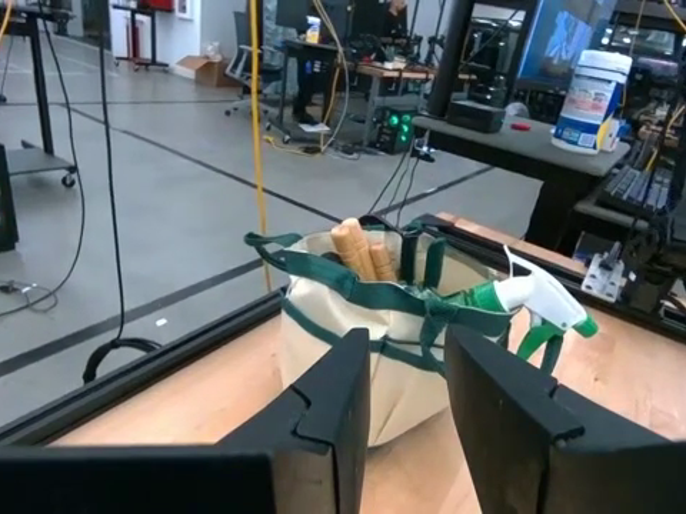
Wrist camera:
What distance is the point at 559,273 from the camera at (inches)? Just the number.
28.8

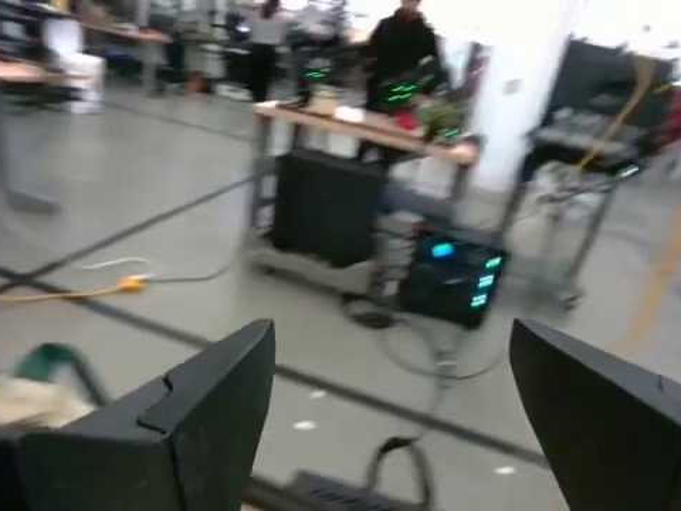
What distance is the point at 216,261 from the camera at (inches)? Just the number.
102.2

